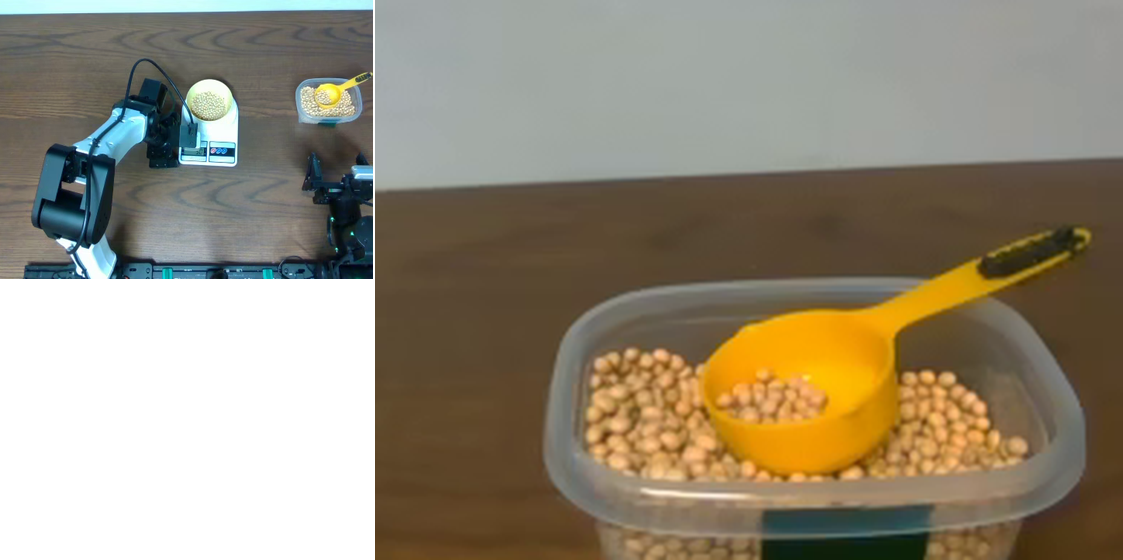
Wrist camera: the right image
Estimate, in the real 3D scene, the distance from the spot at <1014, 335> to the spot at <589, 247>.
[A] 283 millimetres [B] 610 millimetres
A
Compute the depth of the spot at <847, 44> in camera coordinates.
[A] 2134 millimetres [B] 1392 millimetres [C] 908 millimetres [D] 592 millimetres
D
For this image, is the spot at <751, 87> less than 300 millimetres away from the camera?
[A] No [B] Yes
A
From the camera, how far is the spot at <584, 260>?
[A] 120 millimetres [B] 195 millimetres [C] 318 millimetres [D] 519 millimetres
D
